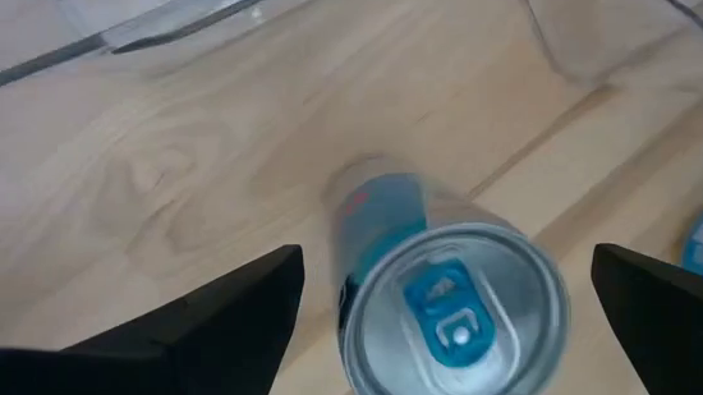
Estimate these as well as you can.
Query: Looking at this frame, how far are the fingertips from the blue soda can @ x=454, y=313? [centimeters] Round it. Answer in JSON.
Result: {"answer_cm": 2}
